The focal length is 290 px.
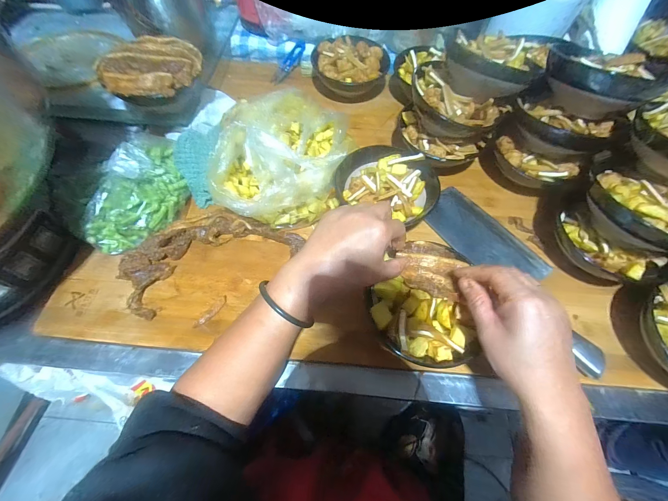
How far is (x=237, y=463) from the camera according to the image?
0.23m

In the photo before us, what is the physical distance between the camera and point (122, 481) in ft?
0.59

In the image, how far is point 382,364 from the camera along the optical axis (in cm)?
31.7

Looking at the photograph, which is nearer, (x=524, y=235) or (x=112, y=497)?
(x=112, y=497)

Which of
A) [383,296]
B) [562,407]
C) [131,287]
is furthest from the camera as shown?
[131,287]

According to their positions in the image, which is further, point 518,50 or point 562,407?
point 518,50

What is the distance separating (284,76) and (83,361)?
546mm

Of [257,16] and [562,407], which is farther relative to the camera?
[257,16]

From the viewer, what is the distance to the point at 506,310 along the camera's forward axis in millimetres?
221

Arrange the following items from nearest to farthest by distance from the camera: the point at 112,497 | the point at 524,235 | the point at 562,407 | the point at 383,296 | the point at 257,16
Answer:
the point at 112,497 → the point at 562,407 → the point at 383,296 → the point at 524,235 → the point at 257,16

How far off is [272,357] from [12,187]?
0.915 feet

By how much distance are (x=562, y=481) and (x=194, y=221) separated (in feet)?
1.45

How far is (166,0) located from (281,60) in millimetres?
198

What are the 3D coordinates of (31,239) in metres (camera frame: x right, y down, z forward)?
(-0.345, -0.012, 0.333)

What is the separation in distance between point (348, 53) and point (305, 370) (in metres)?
0.51

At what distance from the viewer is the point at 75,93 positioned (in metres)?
0.42

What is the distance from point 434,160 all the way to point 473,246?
0.13 metres

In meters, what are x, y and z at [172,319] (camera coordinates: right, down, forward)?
(-0.184, 0.079, 0.334)

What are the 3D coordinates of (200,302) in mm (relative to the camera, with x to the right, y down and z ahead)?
(-157, 61, 343)

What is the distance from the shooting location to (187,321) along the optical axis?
0.33 meters

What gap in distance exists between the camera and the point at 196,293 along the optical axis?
0.35 metres

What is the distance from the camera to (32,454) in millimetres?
813

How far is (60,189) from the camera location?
0.37 metres
